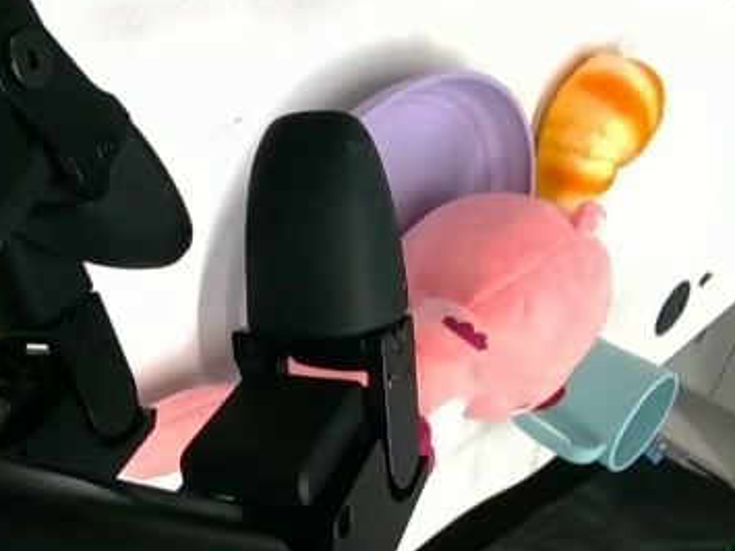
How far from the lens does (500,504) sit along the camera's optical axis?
1.075 metres

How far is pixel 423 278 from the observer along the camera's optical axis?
369mm

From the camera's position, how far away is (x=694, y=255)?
0.754 metres

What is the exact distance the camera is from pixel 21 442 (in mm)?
112

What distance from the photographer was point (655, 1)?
1.667 ft

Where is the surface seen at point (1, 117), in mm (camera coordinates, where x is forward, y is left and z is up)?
(84, 38, 16)

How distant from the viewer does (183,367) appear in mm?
371

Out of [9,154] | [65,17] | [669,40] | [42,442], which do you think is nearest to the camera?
[9,154]

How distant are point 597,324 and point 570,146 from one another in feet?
0.368

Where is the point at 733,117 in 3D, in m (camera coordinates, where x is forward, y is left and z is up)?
(0.675, -0.287, 0.123)

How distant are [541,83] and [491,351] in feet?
0.578

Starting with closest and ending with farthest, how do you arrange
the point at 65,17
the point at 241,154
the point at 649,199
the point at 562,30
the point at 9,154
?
1. the point at 9,154
2. the point at 65,17
3. the point at 241,154
4. the point at 562,30
5. the point at 649,199

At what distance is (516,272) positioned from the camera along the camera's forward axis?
0.361 meters

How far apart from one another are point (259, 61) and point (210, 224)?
0.069 meters

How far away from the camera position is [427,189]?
1.379 feet

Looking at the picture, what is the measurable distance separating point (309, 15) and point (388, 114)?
5.7 cm

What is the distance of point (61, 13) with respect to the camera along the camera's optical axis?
27.0 centimetres

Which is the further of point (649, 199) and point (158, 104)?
point (649, 199)

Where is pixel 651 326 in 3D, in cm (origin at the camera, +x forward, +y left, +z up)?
(75.3, -25.5, -4.7)

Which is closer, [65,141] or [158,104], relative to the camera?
[65,141]

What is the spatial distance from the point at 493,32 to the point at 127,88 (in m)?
0.198

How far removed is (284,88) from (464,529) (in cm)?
81.6

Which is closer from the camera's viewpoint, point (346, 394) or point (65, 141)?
point (65, 141)
